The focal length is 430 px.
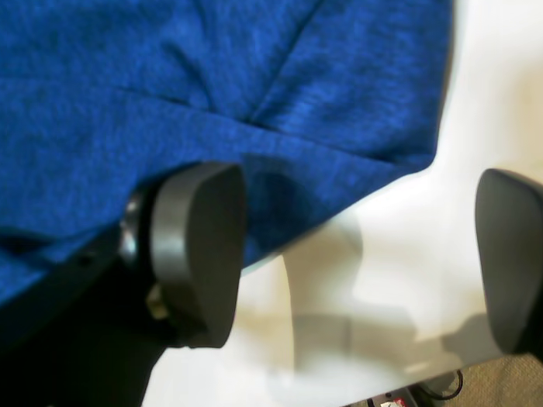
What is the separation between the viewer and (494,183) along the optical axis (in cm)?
8.8

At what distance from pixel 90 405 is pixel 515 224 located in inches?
3.22

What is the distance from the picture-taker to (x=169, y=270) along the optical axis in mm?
81

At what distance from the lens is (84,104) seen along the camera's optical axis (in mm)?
167

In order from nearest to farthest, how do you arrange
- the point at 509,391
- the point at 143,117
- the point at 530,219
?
the point at 530,219, the point at 143,117, the point at 509,391

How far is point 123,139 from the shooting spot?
0.534 ft

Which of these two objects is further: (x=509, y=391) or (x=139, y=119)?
(x=509, y=391)

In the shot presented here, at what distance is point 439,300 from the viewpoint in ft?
0.433

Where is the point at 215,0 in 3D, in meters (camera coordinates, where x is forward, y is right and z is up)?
(0.136, -0.015, 0.060)

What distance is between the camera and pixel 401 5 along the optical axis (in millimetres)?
114

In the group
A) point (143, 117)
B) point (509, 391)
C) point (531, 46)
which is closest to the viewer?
point (531, 46)

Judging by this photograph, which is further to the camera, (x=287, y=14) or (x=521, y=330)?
(x=287, y=14)

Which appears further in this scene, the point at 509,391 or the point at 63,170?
the point at 509,391

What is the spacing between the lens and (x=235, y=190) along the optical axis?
101mm

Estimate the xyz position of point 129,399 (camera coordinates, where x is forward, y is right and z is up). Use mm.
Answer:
(80, -25, -35)

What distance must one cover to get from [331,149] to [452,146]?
0.037 metres

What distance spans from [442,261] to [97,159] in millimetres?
127

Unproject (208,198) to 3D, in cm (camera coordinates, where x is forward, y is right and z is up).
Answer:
(8.8, -1.2, 0.1)

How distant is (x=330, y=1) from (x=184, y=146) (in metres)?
0.066

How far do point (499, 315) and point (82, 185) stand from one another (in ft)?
0.495

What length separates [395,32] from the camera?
116 mm

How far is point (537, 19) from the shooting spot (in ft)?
0.357

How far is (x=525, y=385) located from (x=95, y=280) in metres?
0.949
